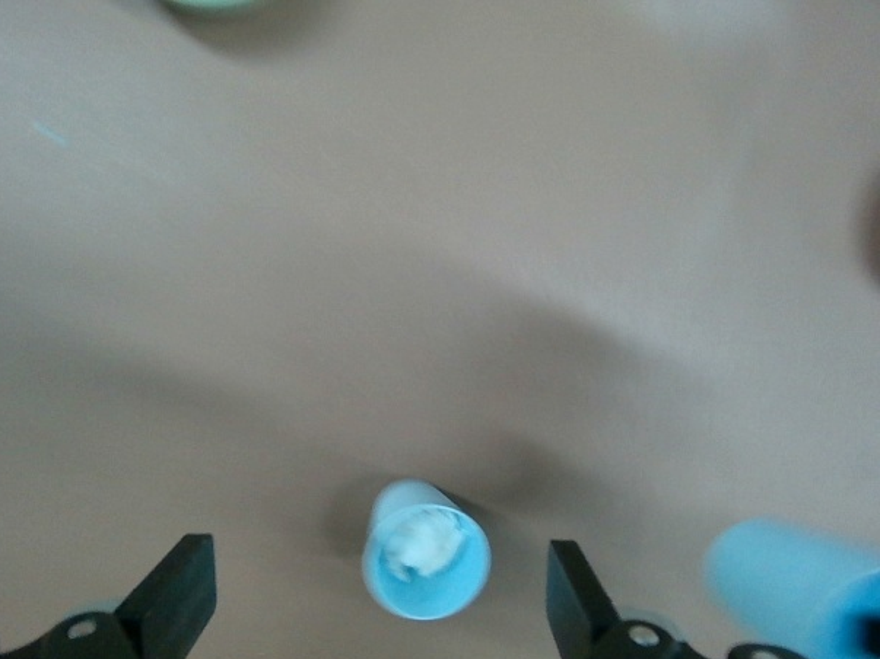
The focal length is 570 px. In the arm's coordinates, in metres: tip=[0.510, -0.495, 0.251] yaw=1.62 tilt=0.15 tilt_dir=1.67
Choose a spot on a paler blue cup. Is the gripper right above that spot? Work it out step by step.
Paler blue cup: pixel (823, 615)
Where the gripper would land: (351, 413)
Offset right in the image ≈ 0.305 m
Offset up in the image ≈ -0.131 m
Image right, in the arm's axes = (cos(yaw), sin(yaw)) = (cos(1.62), sin(1.62)) = (-0.049, 0.999)
Image up, in the arm's axes = (-sin(yaw), cos(yaw)) = (-0.999, -0.049)
Move = offset right × image right + offset up × image up = 0.305 × (-0.049, 0.999) + (-0.131) × (-0.999, -0.049) = (0.116, 0.311) m
New position = tip + move = (0.510, -0.495) + (0.116, 0.311) = (0.626, -0.184) m
Distance to move = √(0.116² + 0.311²) = 0.332 m
Lined up (within 0.02 m)? 0.332 ≥ 0.02, so no
